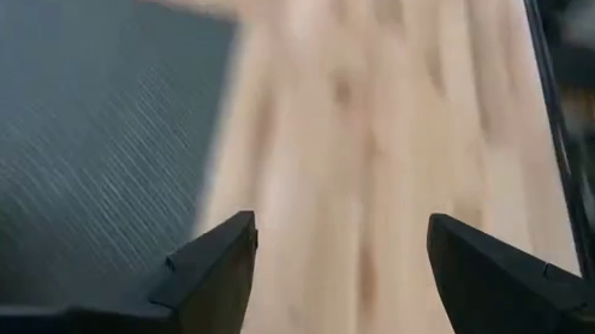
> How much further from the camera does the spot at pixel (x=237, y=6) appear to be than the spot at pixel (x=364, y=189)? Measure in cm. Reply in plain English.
Around 5.7 cm, I think.
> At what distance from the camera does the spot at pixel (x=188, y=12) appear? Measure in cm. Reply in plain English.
I'd say 39.4 cm.
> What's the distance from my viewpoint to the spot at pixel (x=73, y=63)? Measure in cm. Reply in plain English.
34.2 cm.
